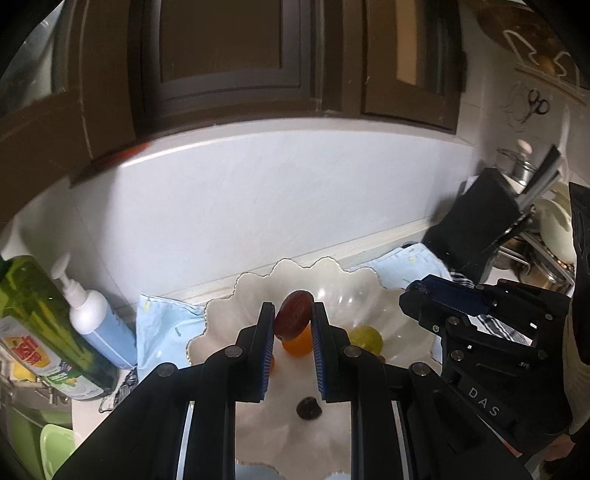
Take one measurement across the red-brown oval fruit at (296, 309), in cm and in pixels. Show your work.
Physical size ≈ 3.0 cm
Opposite edges: (282, 341), (305, 291)
Size in the image = √((305 − 282)² + (341 − 291)²) = 55 px
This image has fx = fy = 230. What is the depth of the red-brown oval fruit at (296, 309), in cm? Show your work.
Depth = focal length × physical size ÷ size in the image = 230 × 3.0 ÷ 55 = 12.5 cm
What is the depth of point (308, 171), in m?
0.268
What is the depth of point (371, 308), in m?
0.296
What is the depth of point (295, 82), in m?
0.315
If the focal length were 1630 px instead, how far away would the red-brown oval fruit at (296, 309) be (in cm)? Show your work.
Depth = focal length × physical size ÷ size in the image = 1630 × 3.0 ÷ 55 = 88.9 cm
